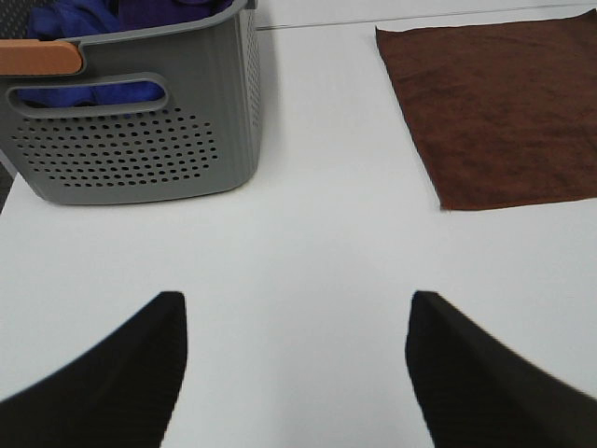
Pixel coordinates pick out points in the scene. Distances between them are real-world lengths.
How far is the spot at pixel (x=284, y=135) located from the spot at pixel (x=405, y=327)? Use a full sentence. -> The spot at pixel (x=405, y=327) lies at a distance from the spot at pixel (x=284, y=135) of about 26.7 cm.
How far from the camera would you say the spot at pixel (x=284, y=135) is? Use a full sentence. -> From the viewpoint of this photo, the spot at pixel (x=284, y=135) is 54.9 cm away.
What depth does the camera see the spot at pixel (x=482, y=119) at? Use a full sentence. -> The spot at pixel (x=482, y=119) lies at roughly 54.9 cm from the camera.
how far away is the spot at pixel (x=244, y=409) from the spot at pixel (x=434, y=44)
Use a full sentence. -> Measured in 3D, the distance from the spot at pixel (x=434, y=44) to the spot at pixel (x=244, y=409) is 55.2 cm.
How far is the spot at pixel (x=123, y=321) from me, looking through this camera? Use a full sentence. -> The spot at pixel (x=123, y=321) is at a depth of 39.7 cm.
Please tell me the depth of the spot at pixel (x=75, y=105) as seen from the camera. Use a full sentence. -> The z-distance from the camera to the spot at pixel (x=75, y=105) is 38.9 cm.
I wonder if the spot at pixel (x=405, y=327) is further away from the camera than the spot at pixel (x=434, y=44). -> Nope
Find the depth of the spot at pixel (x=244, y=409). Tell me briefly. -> The depth of the spot at pixel (x=244, y=409) is 34.7 cm.
